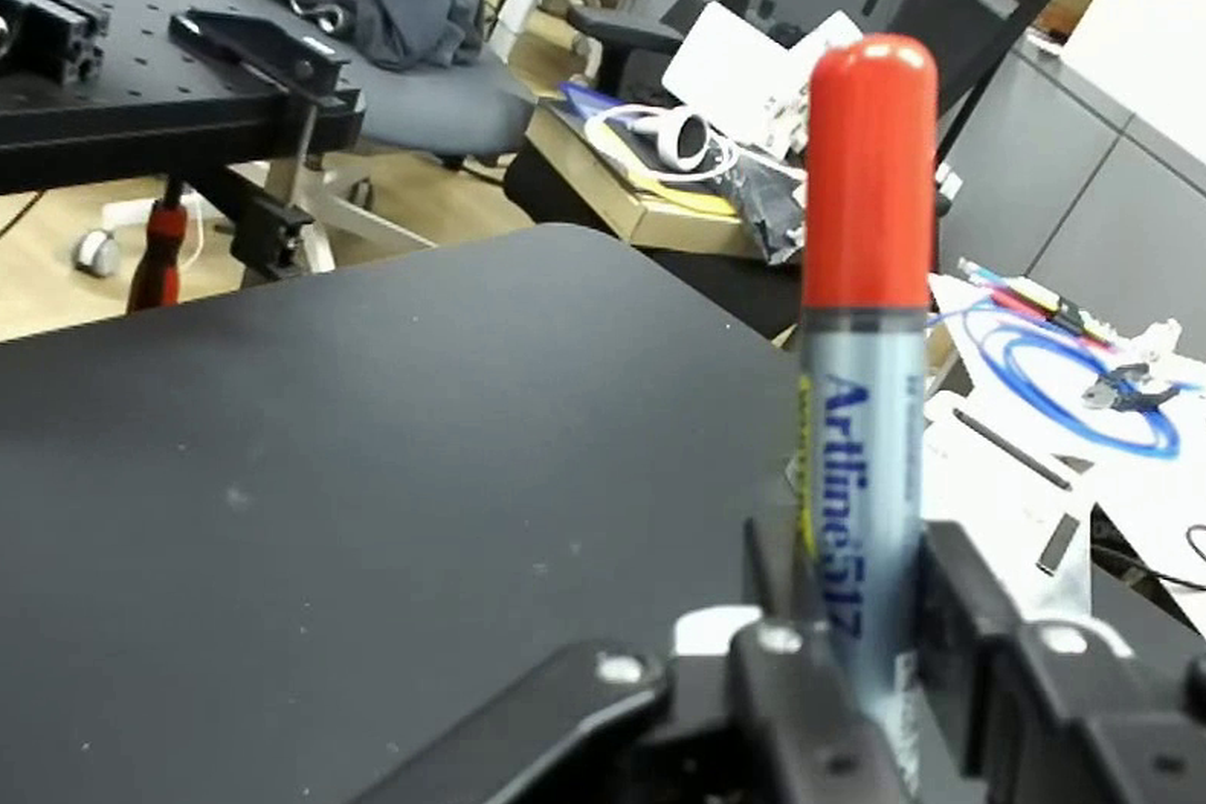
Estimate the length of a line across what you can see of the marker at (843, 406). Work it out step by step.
True span ≈ 1.7 cm
Edges: (799, 405), (923, 409)
Apparent span = √((923 - 799)² + (409 - 405)²) = 124 px
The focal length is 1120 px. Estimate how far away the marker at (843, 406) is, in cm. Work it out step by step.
Distance from the camera = focal length × true span / apparent span = 1120 × 1.7 / 124 = 15.4 cm
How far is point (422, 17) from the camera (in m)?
1.689
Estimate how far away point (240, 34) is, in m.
0.602
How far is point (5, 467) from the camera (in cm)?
40.8
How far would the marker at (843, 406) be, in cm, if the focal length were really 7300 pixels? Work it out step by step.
Distance from the camera = focal length × true span / apparent span = 7300 × 1.7 / 124 = 100.1 cm
